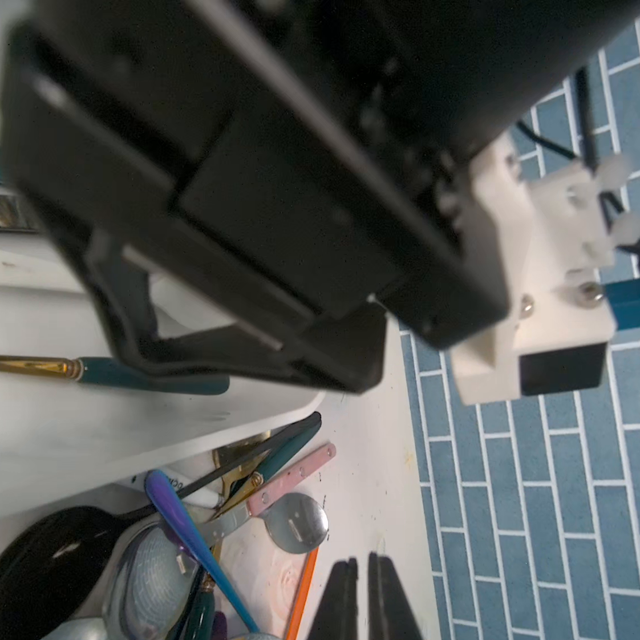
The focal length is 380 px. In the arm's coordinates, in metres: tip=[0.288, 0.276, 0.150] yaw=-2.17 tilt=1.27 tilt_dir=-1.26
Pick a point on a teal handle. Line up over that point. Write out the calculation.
Teal handle: at (104, 372)
Spot straight below the gripper: (53, 548)
Error right in the picture ≈ -0.001 m
Error up in the picture ≈ 0.069 m
Picture right, in the arm's axes = (cos(yaw), sin(yaw)) = (cos(-2.17), sin(-2.17)) = (-0.564, -0.826)
Picture up, in the arm's axes = (-sin(yaw), cos(yaw)) = (0.826, -0.564)
Move = error right × picture right + error up × picture up = -0.001 × (-0.564, -0.826) + 0.069 × (0.826, -0.564) = (0.058, -0.038) m
New position = tip + move = (0.288, 0.276) + (0.058, -0.038) = (0.346, 0.238) m
Distance to move = √(0.058² + (-0.038)²) = 0.069 m
Lined up already (within 0.02 m)? 0.069 ≥ 0.02, so no
